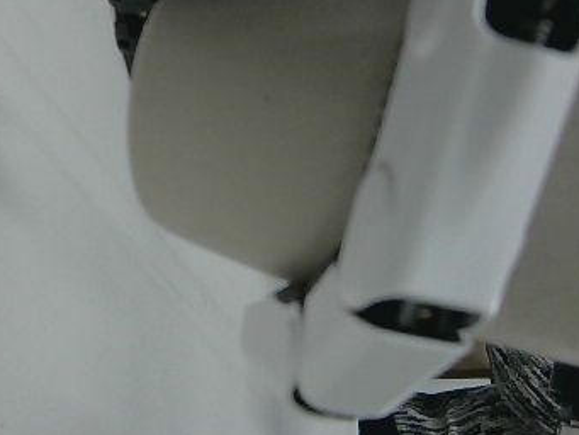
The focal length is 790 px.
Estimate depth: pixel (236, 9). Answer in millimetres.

105 mm.

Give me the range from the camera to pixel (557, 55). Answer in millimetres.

Roughly 75 mm from the viewpoint.

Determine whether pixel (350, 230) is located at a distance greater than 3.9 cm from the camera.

Yes.

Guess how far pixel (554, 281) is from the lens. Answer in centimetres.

Roughly 9.9 cm.

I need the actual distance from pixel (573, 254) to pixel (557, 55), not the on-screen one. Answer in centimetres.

Estimated: 3.1 cm.

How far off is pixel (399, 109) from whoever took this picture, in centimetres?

I'd say 8.4 cm.

